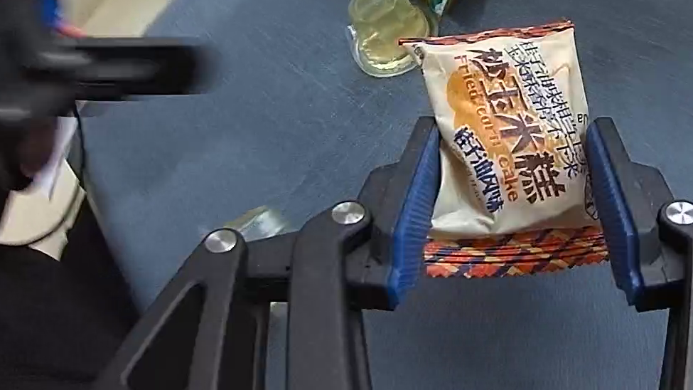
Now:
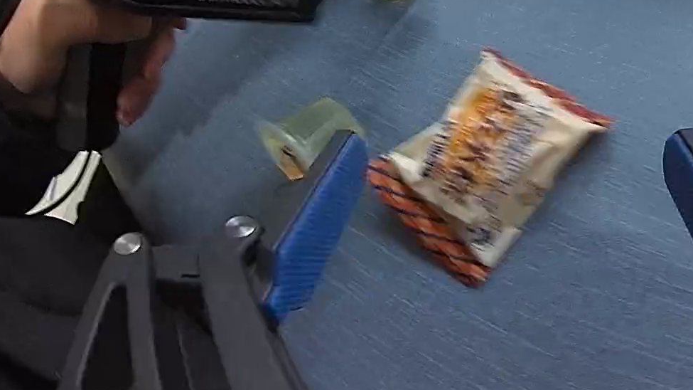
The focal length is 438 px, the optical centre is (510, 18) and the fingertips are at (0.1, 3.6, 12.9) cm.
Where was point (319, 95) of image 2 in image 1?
[267, 191]
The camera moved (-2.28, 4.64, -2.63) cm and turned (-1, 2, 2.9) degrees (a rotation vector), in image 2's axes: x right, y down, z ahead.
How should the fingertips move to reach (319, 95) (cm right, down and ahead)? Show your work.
Match in image 1: (267, 191)
Lens distortion: too large to triangulate
Depth: about 19.8 cm
Right of the camera: about -9.4 cm
Down from the camera: about 3.8 cm
From the fingertips = (right, down, depth) - fingertips = (-9.4, 3.8, 19.8) - (0.1, 3.6, 12.9) = (-9.5, 0.2, 6.9) cm
If I closed now, would that point be between the fingertips? no
